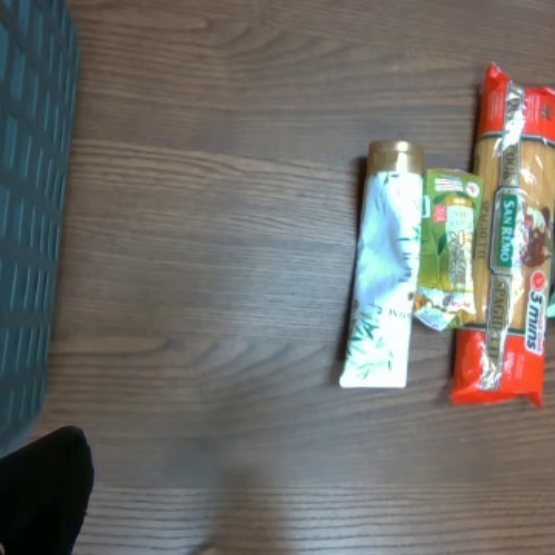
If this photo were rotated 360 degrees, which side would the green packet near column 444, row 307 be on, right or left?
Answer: Right
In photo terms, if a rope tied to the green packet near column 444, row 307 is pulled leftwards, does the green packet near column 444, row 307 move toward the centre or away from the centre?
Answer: Toward the centre
